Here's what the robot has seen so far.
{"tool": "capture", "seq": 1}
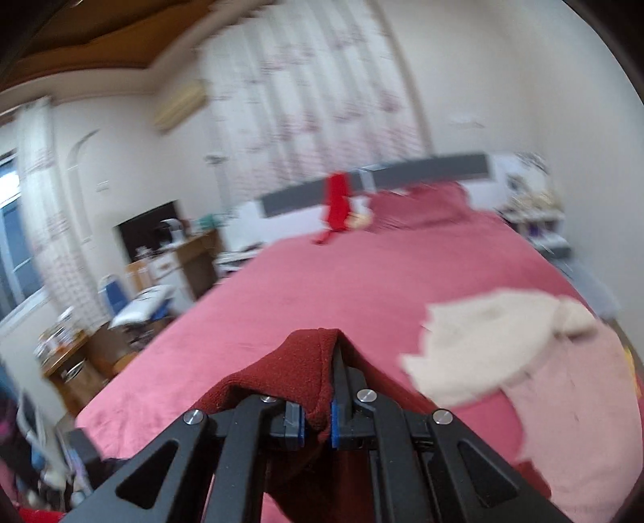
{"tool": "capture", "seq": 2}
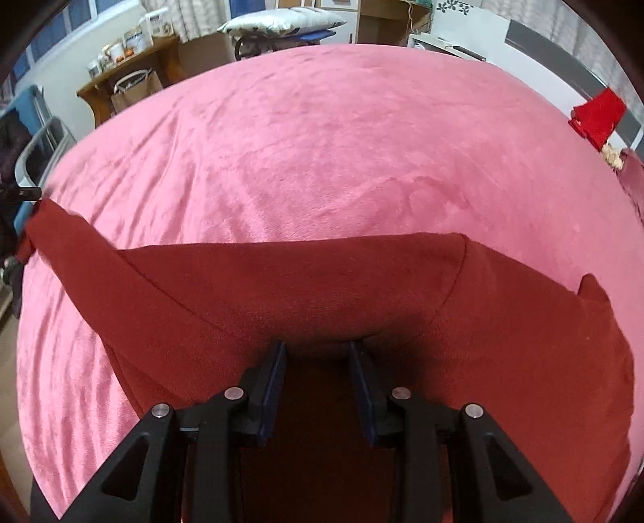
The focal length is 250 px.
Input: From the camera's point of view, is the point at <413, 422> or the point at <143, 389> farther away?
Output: The point at <143, 389>
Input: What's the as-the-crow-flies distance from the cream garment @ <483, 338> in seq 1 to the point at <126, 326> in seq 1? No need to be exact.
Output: 1756 mm
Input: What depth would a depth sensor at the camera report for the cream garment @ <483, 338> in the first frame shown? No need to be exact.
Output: 435 mm
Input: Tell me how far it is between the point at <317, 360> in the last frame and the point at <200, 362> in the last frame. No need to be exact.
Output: 57 mm
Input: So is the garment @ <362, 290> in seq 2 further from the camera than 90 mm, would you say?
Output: Yes
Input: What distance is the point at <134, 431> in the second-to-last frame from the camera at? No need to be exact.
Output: 451 mm
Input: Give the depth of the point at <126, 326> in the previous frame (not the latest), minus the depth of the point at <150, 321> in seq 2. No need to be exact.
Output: 1105 mm
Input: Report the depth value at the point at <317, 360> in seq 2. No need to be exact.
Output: 113 mm
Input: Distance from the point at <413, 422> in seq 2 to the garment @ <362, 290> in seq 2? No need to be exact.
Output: 69 mm
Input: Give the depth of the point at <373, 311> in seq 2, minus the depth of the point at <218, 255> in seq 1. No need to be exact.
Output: -2322 mm
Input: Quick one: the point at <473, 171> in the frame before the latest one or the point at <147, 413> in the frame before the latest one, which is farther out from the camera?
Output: The point at <473, 171> in the frame before the latest one
